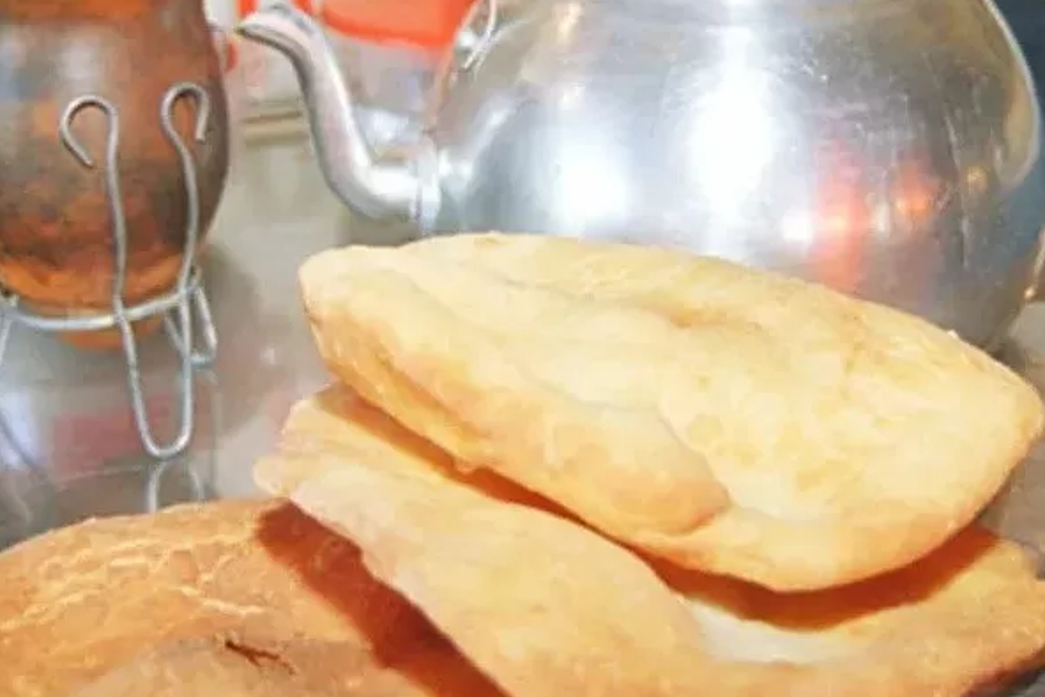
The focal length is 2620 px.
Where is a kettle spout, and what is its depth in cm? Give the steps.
Location: (336, 119)
Edge pixels: (267, 7), (398, 218)
Apparent size = √((398 - 267)² + (218 - 7)²) = 248 px
Actual size ≈ 6.5 cm
Distance = focal length · actual size / apparent size = 2620 · 6.5 / 248 = 68.7 cm
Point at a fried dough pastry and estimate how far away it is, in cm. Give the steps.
Location: (658, 614)
Edge pixels: (255, 473), (1026, 664)
Apparent size = √((1026 - 255)² + (664 - 473)²) = 794 px
Actual size ≈ 16.0 cm
Distance = focal length · actual size / apparent size = 2620 · 16.0 / 794 = 52.8 cm
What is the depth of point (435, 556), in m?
0.52
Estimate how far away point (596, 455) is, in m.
0.54
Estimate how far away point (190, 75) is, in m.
0.67
